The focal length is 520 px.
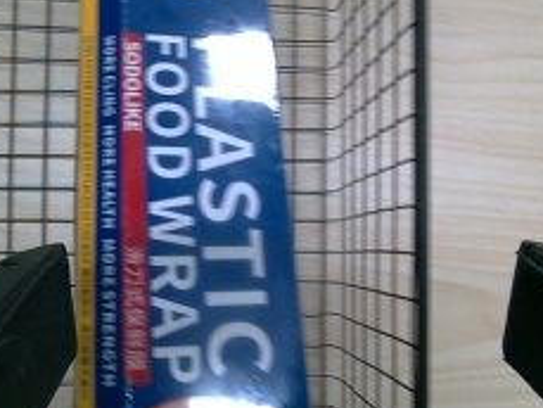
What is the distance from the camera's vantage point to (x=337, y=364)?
0.221 m

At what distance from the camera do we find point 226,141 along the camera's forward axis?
0.407 ft

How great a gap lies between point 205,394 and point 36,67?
0.162m

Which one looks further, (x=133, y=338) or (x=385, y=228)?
(x=385, y=228)

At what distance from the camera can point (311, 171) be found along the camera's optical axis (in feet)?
0.741

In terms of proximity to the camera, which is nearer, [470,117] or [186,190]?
[186,190]

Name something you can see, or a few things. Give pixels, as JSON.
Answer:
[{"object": "black wire basket", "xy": [366, 129]}]

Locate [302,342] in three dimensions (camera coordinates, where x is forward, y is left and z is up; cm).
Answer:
(11.1, -0.7, -3.0)

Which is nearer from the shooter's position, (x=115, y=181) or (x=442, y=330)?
(x=115, y=181)

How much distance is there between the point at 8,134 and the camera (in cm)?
20.1

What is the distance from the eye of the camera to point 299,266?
8.70 inches

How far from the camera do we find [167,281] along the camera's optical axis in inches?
4.27

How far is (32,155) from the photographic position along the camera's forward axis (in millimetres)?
203

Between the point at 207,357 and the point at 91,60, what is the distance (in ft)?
0.252

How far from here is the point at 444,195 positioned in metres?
0.238

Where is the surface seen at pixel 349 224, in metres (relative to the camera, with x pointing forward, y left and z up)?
(0.228, -0.034, -0.009)

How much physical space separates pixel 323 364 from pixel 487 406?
0.080 meters
